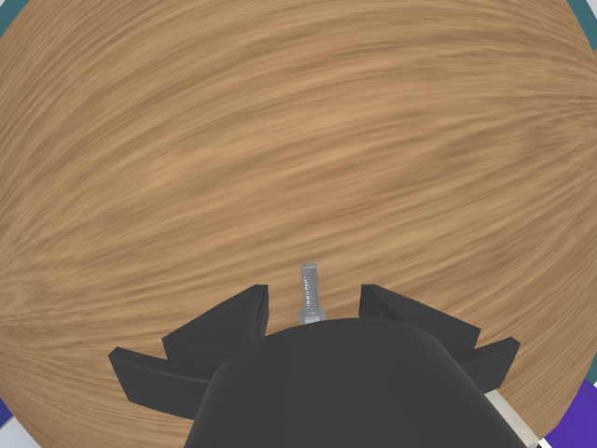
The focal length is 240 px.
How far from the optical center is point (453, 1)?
0.097 metres

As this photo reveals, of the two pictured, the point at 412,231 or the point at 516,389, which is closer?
the point at 412,231

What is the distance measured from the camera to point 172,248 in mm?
122

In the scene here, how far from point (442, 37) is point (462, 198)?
0.104 meters

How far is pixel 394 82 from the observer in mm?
109

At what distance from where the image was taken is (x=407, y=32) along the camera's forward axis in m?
0.104

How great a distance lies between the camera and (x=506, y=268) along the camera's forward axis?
124mm

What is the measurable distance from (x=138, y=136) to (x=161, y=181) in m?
0.033

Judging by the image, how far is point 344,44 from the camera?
0.347 ft

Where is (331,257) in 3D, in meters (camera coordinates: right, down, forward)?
(0.017, 0.017, 0.122)

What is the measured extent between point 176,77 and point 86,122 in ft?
0.250

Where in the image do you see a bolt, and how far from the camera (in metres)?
[310,296], 0.115 metres

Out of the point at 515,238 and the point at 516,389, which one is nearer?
the point at 515,238

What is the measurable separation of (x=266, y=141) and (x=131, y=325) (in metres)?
0.148

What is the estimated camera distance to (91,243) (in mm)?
122

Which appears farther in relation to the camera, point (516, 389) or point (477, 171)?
point (516, 389)

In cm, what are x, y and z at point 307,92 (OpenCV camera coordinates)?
(0.4, -6.6, 11.0)

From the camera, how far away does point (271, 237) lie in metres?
0.121
